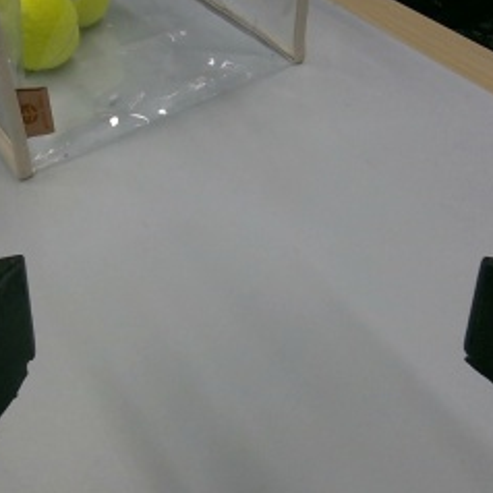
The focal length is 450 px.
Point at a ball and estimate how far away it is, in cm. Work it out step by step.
Position in the image: (44, 32)
Opposite edges: (20, 34), (80, 32)
Apparent size = √((80 - 20)² + (34 - 32)²) = 60 px
True size ≈ 4.5 cm
Distance from the camera = focal length × true size / apparent size = 450 × 4.5 / 60 = 33.8 cm
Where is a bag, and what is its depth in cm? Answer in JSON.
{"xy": [135, 67], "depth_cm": 37.1}
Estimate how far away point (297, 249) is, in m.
0.265
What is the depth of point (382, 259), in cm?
26.1
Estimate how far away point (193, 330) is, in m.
0.233
